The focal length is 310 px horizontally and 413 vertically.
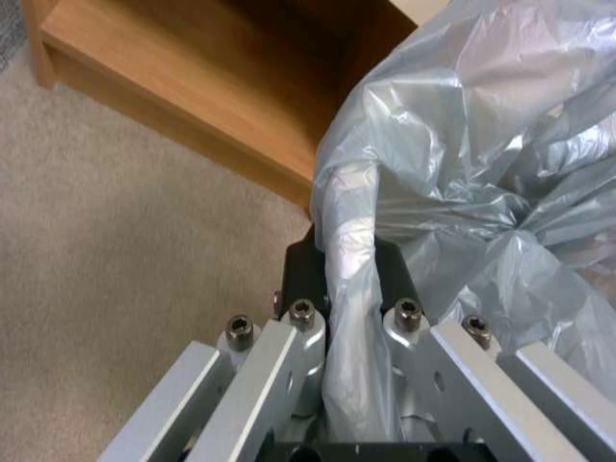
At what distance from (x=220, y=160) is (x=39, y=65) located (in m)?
0.219

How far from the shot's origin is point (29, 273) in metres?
0.315

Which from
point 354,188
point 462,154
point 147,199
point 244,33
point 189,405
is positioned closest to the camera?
point 189,405

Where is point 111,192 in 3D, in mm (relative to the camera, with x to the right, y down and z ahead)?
(-238, -34, 379)

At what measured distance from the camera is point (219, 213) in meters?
0.440

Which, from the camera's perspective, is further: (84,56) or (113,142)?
(113,142)

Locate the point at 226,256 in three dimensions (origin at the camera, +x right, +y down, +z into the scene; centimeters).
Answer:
(-11.0, 2.7, 42.4)

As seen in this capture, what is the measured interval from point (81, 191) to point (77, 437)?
0.658 ft

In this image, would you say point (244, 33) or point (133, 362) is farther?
point (244, 33)

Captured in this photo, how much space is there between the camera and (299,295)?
0.106m

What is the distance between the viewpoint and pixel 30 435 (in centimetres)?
27.5

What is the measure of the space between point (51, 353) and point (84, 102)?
0.775 ft

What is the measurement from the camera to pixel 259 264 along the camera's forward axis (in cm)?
44.4

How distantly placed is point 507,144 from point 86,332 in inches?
15.09

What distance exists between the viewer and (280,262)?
0.463 metres

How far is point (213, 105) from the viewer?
1.348 ft

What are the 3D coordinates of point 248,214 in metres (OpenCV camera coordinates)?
(-0.087, -0.017, 0.463)

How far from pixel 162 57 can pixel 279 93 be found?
0.165 meters

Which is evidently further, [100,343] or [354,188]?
[100,343]

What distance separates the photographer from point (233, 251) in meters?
0.432

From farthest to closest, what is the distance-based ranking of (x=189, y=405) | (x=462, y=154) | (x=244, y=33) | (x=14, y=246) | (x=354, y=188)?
(x=244, y=33) > (x=14, y=246) > (x=462, y=154) > (x=354, y=188) > (x=189, y=405)

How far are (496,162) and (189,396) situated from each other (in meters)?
0.144

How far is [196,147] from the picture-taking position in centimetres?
44.6
